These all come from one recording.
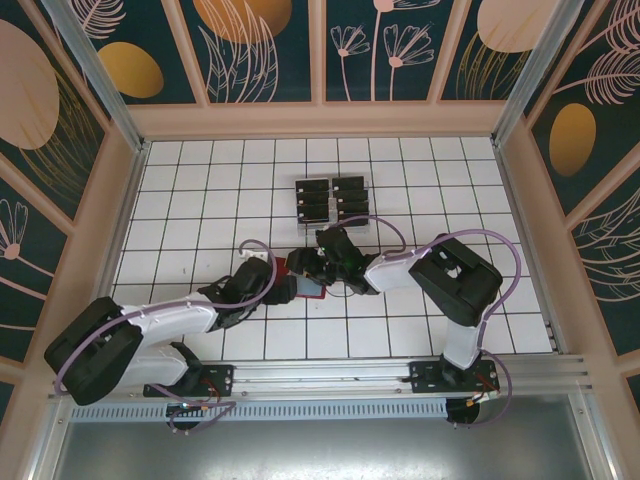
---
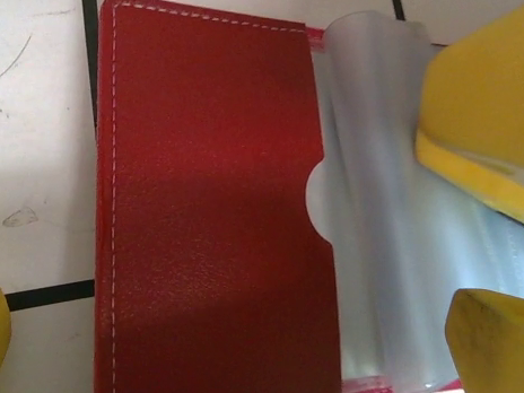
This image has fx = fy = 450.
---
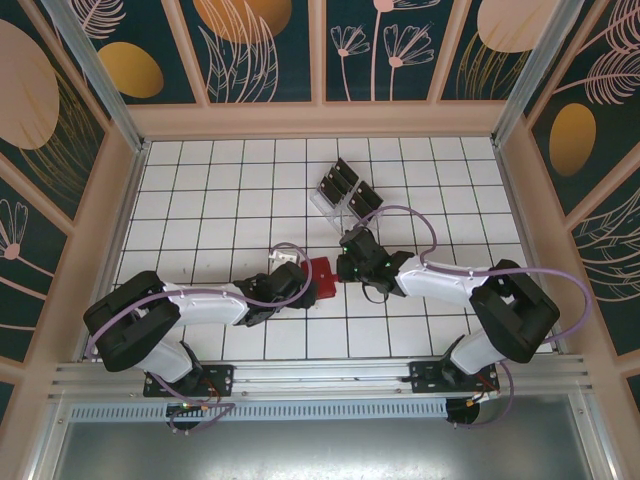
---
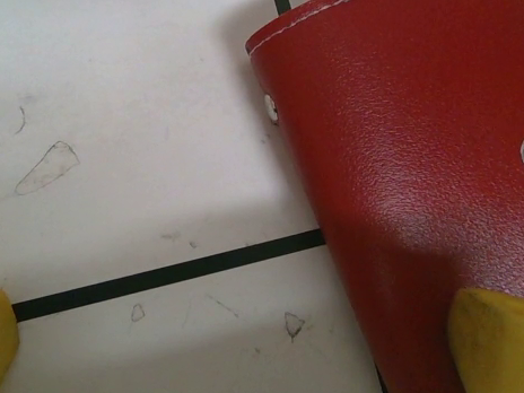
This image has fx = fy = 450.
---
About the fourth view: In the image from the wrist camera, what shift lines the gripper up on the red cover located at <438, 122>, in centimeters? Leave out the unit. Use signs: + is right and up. [4.6, 3.4]
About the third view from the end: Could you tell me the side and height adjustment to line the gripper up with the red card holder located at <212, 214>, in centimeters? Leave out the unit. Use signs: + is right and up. [-0.4, 1.1]
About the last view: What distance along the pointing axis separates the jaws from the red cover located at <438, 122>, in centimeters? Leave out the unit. 2.1
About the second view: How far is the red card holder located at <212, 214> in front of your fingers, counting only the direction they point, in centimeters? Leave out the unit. 1.8
